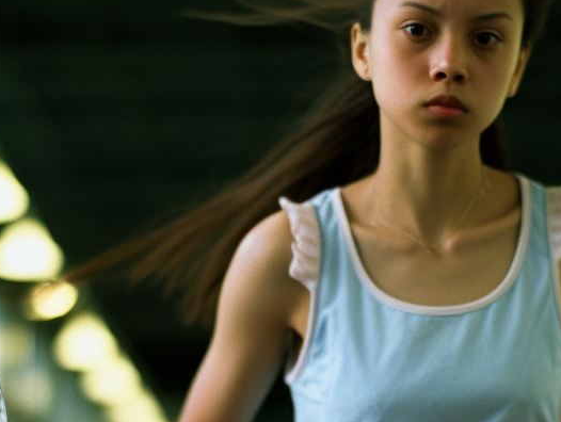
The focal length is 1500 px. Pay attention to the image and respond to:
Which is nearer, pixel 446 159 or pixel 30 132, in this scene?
pixel 446 159

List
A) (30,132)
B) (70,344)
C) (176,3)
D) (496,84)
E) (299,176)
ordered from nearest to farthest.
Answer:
(496,84), (299,176), (176,3), (30,132), (70,344)

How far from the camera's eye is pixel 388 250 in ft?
6.23

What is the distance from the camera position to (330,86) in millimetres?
2249

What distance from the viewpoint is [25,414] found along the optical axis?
1409 centimetres

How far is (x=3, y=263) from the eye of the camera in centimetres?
891

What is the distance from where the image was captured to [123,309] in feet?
64.3

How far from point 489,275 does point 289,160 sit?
46 centimetres

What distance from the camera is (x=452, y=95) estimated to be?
1.78m

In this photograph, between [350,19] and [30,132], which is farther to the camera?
[30,132]

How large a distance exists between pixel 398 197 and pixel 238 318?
0.26m

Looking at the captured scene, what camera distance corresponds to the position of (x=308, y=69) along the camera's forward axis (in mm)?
9910

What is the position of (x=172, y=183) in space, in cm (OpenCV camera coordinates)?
(-93, -23, 1298)

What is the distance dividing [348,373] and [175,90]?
8653 millimetres

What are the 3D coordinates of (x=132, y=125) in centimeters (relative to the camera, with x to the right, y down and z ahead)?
(-110, -64, 1128)

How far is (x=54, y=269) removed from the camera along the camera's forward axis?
10.5 meters

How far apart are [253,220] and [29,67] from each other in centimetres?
750

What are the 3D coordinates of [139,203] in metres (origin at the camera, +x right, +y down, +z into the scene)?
(-1.28, -0.07, 13.63)

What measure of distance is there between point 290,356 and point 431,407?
33cm

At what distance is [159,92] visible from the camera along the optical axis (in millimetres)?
10422

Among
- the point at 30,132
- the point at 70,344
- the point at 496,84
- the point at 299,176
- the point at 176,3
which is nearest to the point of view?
the point at 496,84

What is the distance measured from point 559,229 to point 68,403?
1637 centimetres

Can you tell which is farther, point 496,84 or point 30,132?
point 30,132
